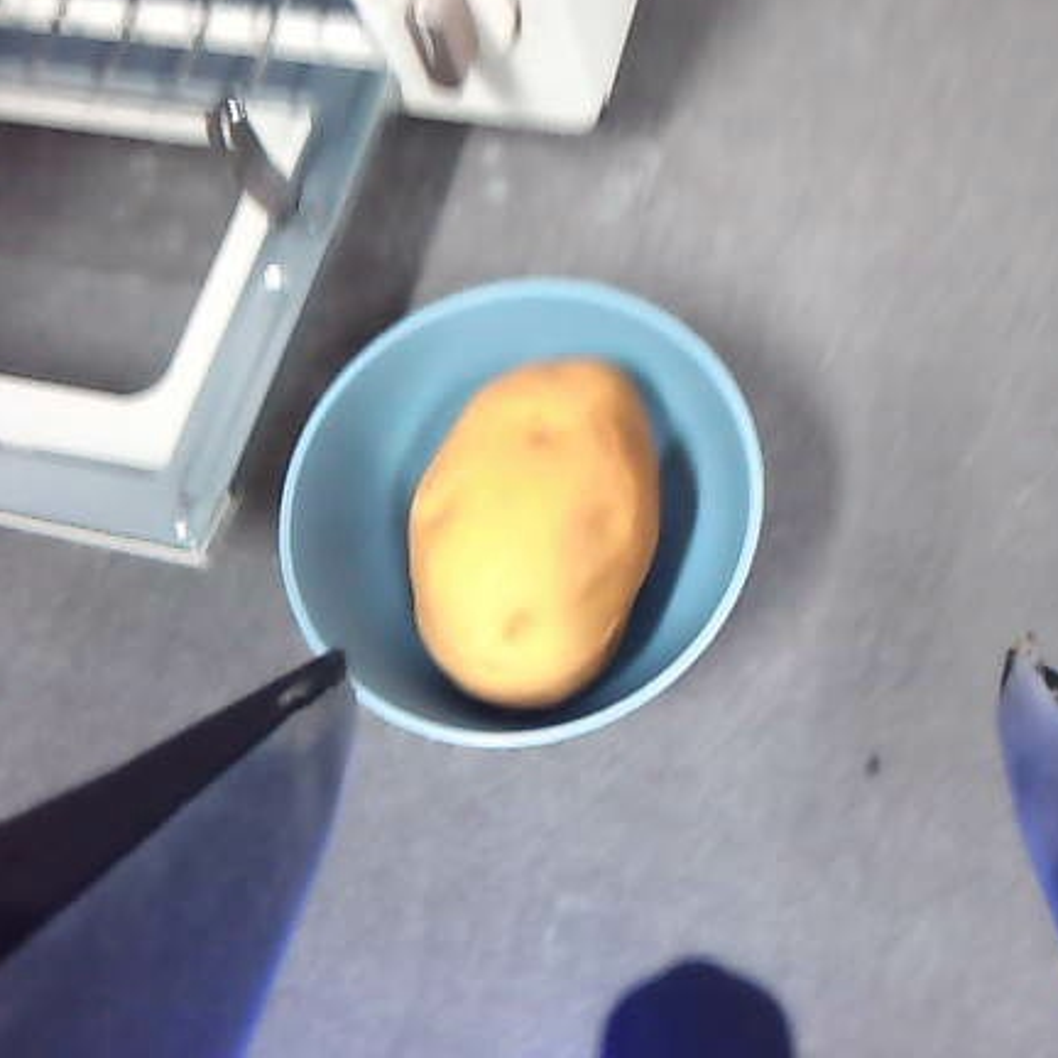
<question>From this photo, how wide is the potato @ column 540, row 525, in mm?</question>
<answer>64</answer>
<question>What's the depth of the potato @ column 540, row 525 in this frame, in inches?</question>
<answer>10.5</answer>
